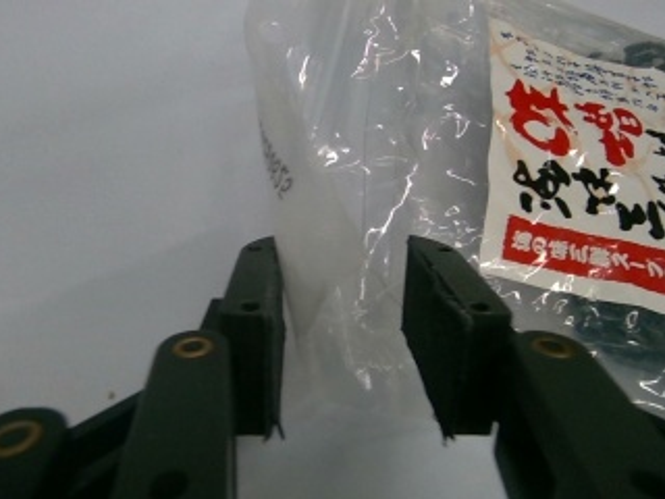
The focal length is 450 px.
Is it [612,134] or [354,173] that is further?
[612,134]

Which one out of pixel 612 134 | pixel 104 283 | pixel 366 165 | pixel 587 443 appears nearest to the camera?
pixel 587 443

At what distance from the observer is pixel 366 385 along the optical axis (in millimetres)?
97

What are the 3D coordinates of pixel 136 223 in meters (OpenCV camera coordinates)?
(-0.053, -0.007, 0.118)

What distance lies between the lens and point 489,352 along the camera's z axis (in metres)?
0.073

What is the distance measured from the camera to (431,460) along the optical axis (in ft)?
0.376

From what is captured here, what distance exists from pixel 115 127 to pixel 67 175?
0.81 inches

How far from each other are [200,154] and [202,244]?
0.098 feet

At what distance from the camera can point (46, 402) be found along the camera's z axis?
94mm

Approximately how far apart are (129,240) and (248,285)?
5.4 cm

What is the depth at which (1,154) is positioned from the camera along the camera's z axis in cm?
11.4

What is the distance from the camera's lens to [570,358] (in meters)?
0.068

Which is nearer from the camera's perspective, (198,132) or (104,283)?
(104,283)

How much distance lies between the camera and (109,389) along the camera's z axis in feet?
0.325

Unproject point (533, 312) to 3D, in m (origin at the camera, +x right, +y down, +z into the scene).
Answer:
(0.054, 0.017, 0.126)

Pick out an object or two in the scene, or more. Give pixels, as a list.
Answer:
- clear seaweed bag (439, 165)

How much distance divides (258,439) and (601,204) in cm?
12.5

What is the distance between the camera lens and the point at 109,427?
5.9cm
